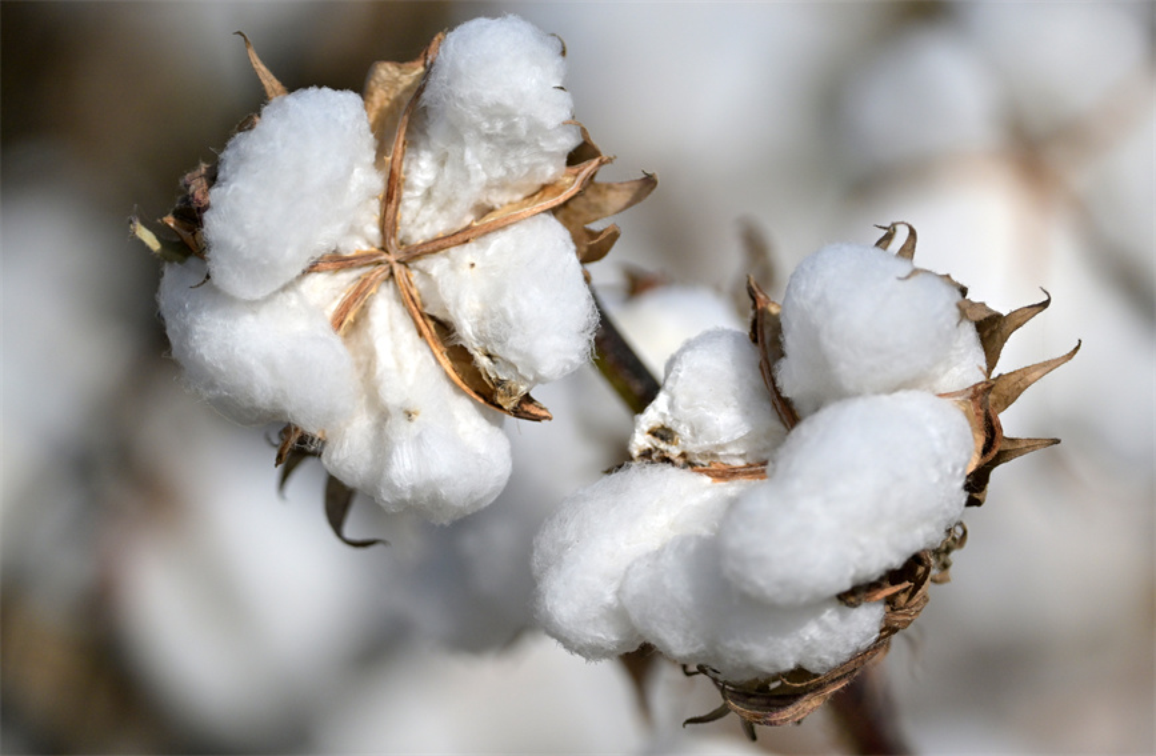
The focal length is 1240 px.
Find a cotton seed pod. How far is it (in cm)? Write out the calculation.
Location: (390, 248)
Endpoints: (278, 460), (550, 36)
Size in the image = √((550 − 278)² + (460 − 36)²) = 504 px
Actual size ≈ 8.3 cm
Distance from the camera = focal length × actual size ÷ size in the image = 1240 × 8.3 ÷ 504 = 20.4 cm
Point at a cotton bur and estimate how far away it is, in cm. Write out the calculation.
Location: (795, 484)
Endpoints: (587, 656), (1043, 304)
Size in the image = √((1043 − 587)² + (656 − 304)²) = 576 px
Actual size ≈ 8.6 cm
Distance from the camera = focal length × actual size ÷ size in the image = 1240 × 8.6 ÷ 576 = 18.5 cm
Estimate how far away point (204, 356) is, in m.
0.197
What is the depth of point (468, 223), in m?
0.211
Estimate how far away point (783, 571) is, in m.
0.170
